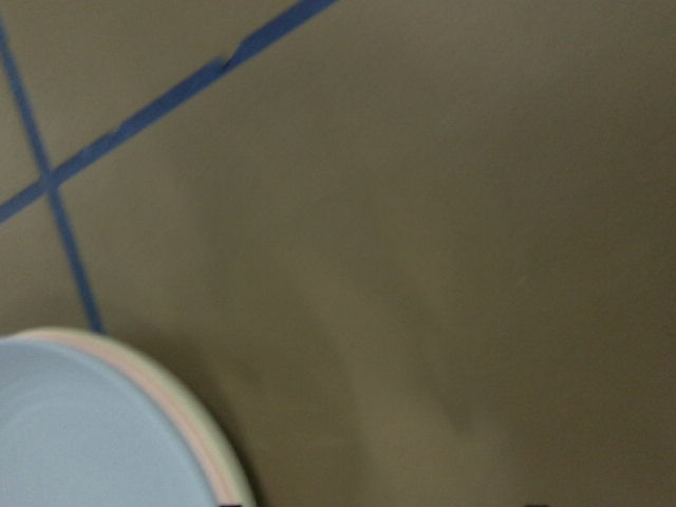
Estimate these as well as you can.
Which is farther away in this picture, the spot at <61, 327> or the spot at <631, 459>?
A. the spot at <61, 327>
B. the spot at <631, 459>
Answer: A.
Can you tell how far the spot at <442, 50> is from the camera?
A. 30 cm
B. 20 cm
Answer: B.
Looking at this photo, what's the depth of the spot at <313, 370>?
A. 9 cm
B. 22 cm
C. 14 cm
D. 35 cm
Answer: B.
does the spot at <200, 17> exceed 20 cm in distance from the camera
A. No
B. Yes
Answer: B.
How far is the spot at <623, 79> from me, looking through this camera?
A. 18 cm
B. 10 cm
Answer: A.
Camera distance of the spot at <322, 316>?
A. 60 cm
B. 37 cm
C. 22 cm
D. 98 cm
Answer: C.
